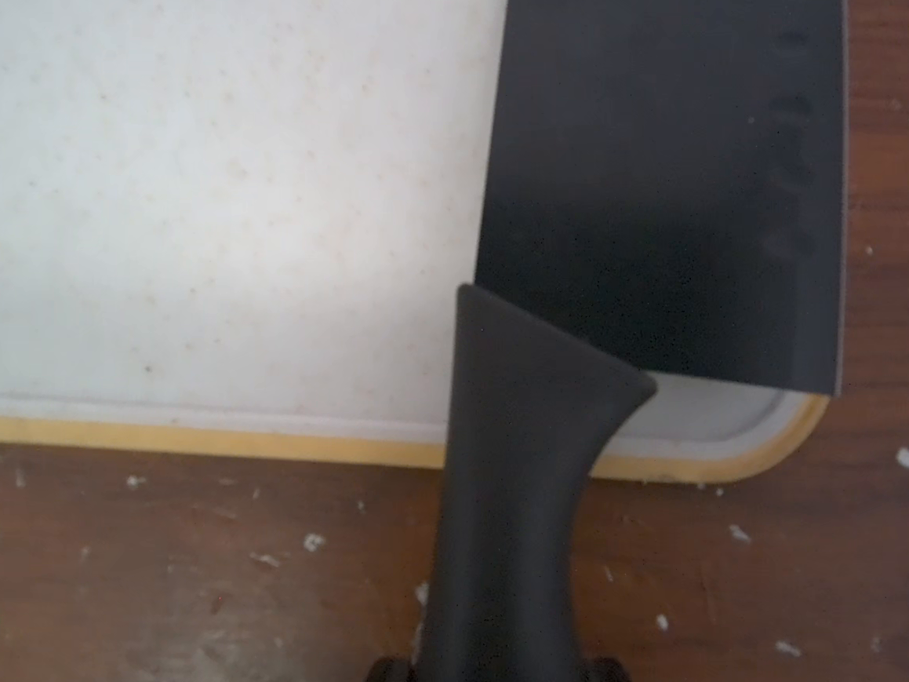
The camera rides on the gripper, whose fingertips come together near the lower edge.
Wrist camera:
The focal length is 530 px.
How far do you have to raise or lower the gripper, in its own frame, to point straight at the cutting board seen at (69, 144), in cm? up 7.8 centimetres
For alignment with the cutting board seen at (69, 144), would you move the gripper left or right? left
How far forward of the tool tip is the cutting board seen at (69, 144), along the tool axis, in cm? 5.8 centimetres
